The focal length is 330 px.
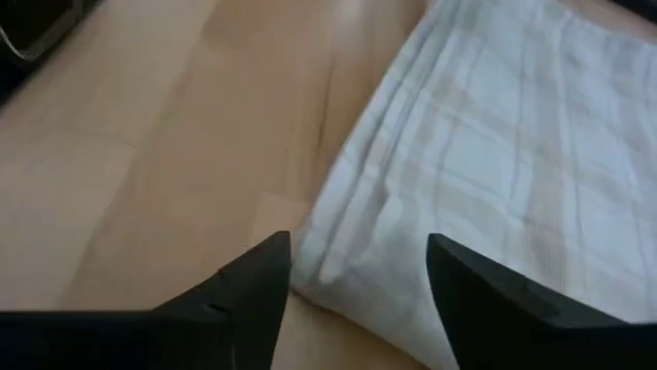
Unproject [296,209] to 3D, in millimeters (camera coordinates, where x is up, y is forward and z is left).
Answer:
(-9, 132, 13)

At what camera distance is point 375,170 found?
0.507 feet

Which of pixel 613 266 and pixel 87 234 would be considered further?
pixel 613 266

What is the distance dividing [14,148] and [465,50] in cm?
25.2

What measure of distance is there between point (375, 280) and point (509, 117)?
152mm

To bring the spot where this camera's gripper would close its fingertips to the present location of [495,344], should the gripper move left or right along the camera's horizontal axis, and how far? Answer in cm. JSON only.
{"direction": "right", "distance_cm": 2.4}

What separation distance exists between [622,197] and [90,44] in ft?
0.981

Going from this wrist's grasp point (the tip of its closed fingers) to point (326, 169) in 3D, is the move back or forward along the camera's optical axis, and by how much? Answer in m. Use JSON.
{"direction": "forward", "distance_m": 0.037}

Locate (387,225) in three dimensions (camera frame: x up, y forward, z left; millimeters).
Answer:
(-16, 141, -24)

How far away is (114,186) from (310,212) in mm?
70

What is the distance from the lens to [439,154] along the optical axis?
173 mm

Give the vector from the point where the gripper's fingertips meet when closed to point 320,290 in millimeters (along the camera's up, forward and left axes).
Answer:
(-18, 8, 14)

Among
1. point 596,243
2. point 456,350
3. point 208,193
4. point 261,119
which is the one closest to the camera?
point 456,350

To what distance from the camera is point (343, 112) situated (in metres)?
0.168

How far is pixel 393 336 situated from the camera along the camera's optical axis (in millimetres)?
116

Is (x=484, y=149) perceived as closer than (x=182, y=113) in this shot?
No

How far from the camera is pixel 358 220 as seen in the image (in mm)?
138

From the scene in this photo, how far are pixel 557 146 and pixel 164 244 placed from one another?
9.00 inches

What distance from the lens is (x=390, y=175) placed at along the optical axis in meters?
0.156

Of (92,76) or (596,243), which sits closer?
(92,76)

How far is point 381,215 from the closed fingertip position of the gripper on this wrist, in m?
0.036

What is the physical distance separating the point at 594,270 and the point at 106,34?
0.845 feet

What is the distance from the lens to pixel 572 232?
0.571 feet

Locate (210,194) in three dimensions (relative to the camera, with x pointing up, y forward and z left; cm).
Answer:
(-0.3, 12.4, 4.4)

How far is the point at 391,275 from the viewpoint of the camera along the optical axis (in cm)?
12.9

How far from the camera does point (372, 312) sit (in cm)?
11.8

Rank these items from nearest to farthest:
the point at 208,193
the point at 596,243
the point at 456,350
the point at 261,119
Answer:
the point at 456,350
the point at 208,193
the point at 261,119
the point at 596,243
